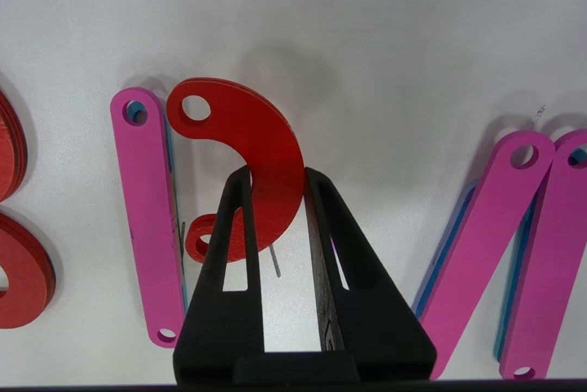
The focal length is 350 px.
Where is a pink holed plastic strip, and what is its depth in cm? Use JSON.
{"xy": [141, 143], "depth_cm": 13.8}
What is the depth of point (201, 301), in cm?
7.8
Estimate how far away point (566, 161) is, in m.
0.126
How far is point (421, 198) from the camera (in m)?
0.149
